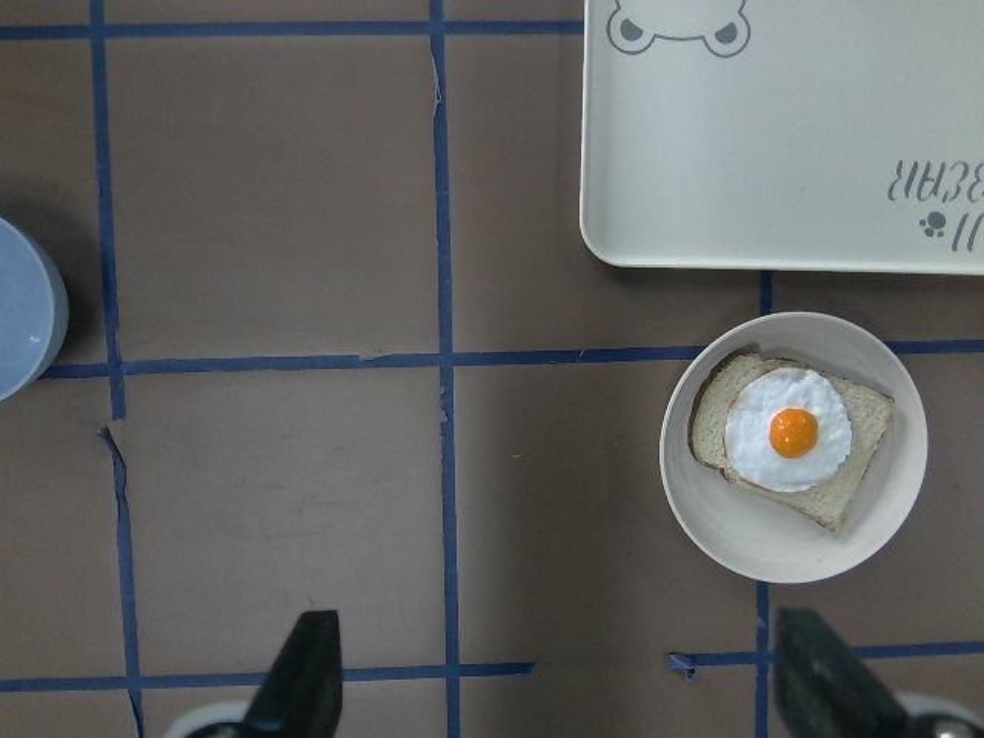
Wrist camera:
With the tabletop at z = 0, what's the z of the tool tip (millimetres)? 374
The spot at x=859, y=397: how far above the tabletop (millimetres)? 20
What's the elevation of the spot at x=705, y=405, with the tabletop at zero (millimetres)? 18
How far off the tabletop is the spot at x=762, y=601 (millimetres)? 0
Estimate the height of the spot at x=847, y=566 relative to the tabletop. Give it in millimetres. 28
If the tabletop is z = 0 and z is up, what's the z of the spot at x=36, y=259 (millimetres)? 48
